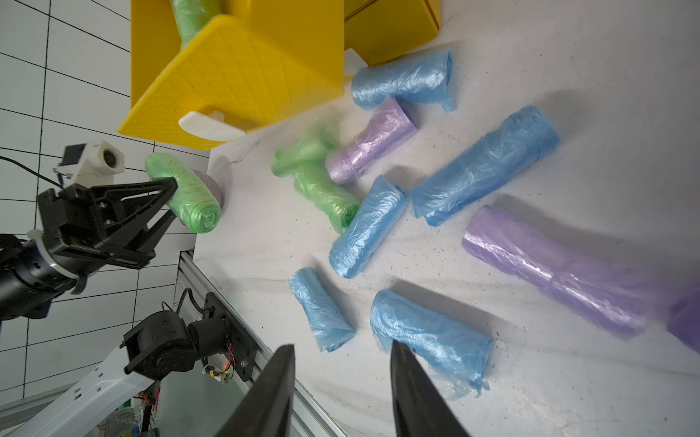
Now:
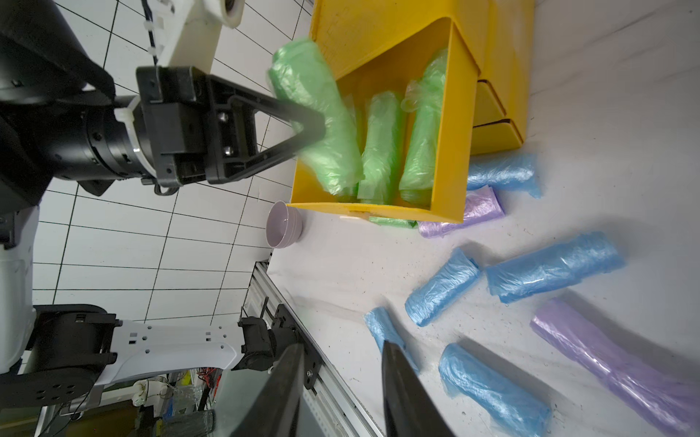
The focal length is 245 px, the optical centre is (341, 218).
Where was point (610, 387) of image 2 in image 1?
[554, 295]
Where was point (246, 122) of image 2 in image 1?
moved
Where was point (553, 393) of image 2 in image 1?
[493, 320]
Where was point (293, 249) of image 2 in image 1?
[216, 227]
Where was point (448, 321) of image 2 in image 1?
[379, 266]
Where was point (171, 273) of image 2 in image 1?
hidden
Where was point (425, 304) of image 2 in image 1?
[348, 250]
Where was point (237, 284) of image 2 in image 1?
[161, 281]
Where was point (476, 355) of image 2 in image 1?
[411, 297]
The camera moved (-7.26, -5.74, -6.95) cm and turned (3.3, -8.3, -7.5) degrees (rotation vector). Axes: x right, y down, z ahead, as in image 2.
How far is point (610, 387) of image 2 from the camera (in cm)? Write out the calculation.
Same point in image 1: (554, 295)
Lens distortion: small, but non-square pixels can throw off triangulation
Depth by eye ≈ 20.6 cm
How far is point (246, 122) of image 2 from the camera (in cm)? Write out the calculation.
Same point in image 1: it moved, so can't triangulate
Depth by eye ≈ 19.2 cm
